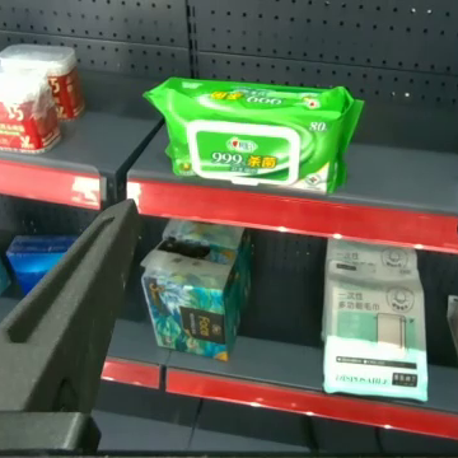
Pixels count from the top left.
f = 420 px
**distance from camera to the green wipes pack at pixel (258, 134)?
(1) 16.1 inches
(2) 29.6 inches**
1

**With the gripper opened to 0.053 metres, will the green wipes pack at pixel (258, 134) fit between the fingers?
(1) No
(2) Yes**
1

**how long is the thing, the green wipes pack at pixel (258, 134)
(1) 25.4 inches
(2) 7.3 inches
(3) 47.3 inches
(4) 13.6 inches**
2

